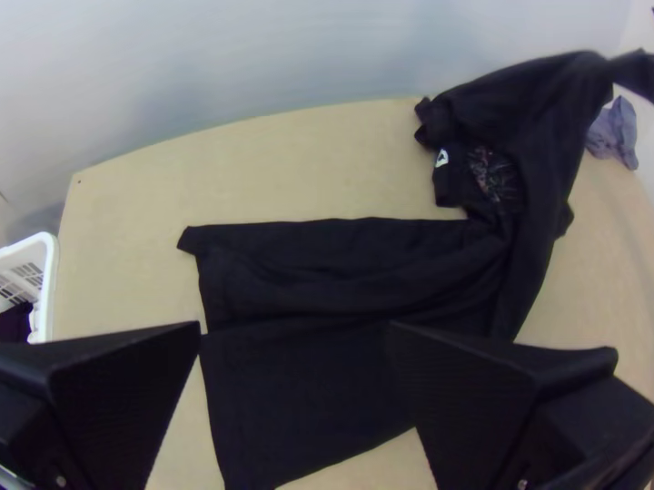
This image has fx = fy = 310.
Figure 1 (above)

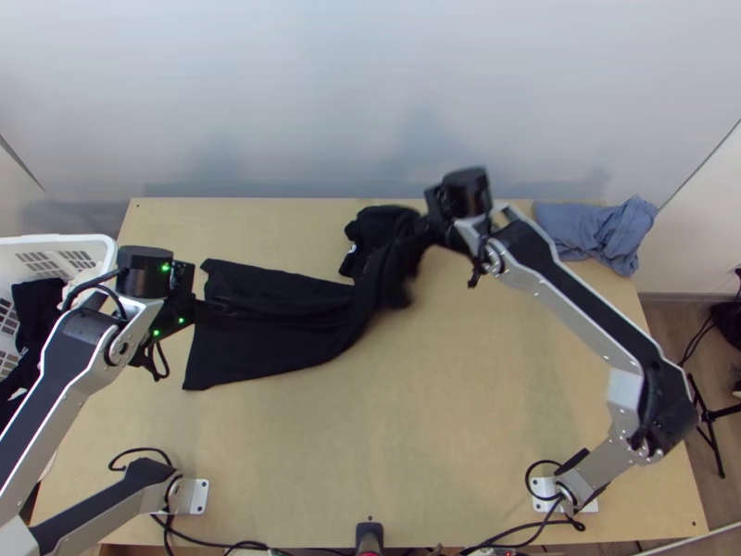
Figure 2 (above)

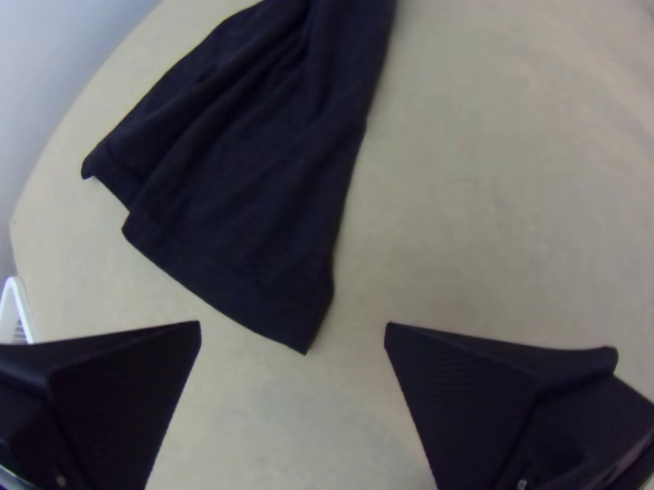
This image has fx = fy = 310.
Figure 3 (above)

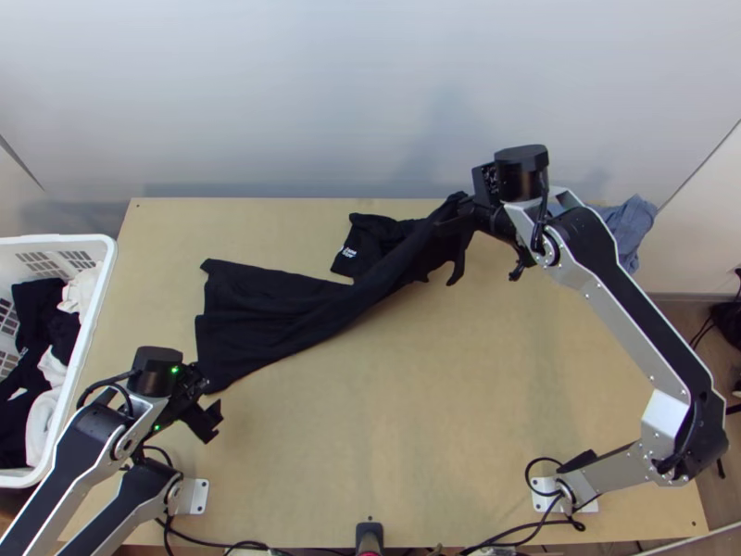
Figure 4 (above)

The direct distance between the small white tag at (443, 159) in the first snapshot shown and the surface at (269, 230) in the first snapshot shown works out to ten inches.
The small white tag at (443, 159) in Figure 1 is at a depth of fifteen inches.
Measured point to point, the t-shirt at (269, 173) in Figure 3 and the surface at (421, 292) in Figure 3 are five inches apart.
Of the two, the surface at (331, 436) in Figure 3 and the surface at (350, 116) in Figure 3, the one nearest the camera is the surface at (331, 436) in Figure 3.
